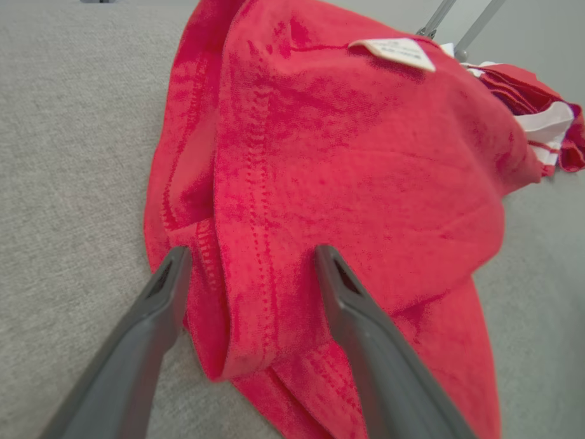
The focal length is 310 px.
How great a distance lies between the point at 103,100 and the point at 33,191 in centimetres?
7.1

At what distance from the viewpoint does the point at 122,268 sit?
0.116 metres

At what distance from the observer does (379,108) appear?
0.437ft

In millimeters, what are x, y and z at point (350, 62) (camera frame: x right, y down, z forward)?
(23, -62, 126)

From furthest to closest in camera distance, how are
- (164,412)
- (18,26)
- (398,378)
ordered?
(18,26) > (164,412) > (398,378)

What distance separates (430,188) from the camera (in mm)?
143

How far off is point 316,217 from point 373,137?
0.145 feet

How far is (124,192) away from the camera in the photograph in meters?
0.135

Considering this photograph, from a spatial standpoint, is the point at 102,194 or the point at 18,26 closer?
the point at 102,194

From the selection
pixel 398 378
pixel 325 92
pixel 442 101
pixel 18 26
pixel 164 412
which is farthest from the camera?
pixel 18 26

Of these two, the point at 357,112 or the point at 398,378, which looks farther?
the point at 357,112

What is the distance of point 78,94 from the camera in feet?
0.518

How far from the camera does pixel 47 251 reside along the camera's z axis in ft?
0.350

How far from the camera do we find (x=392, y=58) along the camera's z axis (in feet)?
0.422

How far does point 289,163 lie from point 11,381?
0.377 ft

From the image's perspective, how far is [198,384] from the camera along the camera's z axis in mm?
106

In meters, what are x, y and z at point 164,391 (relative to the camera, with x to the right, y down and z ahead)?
(-0.044, 0.060, 0.100)

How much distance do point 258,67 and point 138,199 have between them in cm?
7.9

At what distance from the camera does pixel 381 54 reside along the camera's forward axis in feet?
0.420

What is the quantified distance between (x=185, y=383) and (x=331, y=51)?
0.143m

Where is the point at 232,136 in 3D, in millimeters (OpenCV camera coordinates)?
(-21, -28, 106)

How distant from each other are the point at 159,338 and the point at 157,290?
14 millimetres

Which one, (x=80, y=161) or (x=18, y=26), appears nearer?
(x=80, y=161)
